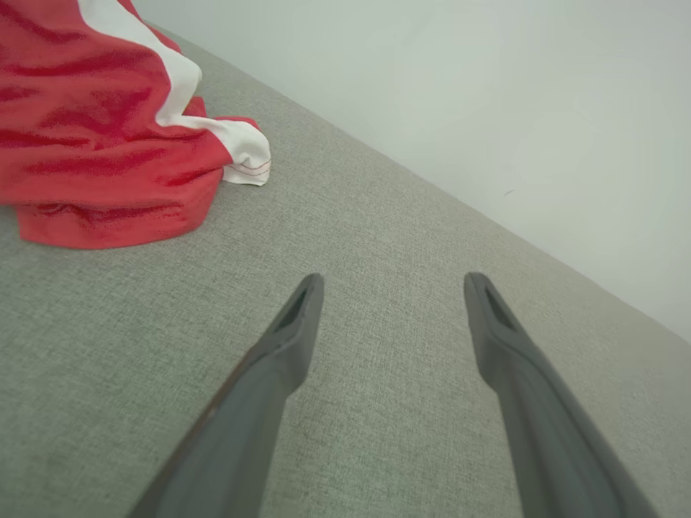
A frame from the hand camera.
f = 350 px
- real distance the surface at (479, 223) to the surface at (55, 98): 38.1 centimetres
- the surface at (91, 111) to the surface at (224, 449) depth separation: 12.8 centimetres
- closer one (the surface at (479, 223), the surface at (55, 98)): The surface at (55, 98)
- the surface at (344, 190) vs the surface at (157, 409) farther: The surface at (344, 190)
- camera range to the surface at (127, 267): 18.3 centimetres
- the surface at (157, 409) to the surface at (344, 190) straight line: 21.4 centimetres
- the surface at (91, 111) distance from the surface at (127, 267): 8.2 centimetres
